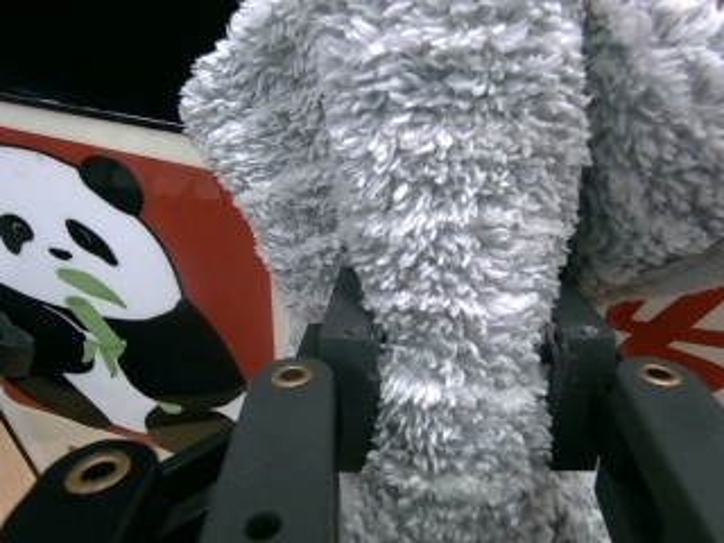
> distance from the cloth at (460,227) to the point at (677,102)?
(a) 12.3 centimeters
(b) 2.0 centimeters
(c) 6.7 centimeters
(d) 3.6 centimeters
(d) 3.6 centimeters
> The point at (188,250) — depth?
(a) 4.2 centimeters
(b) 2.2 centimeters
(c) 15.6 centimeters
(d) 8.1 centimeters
(c) 15.6 centimeters
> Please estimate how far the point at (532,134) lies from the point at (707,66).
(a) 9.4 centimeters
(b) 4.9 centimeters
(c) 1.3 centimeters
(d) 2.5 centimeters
(d) 2.5 centimeters
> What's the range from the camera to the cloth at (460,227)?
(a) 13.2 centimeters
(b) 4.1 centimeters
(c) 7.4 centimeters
(c) 7.4 centimeters
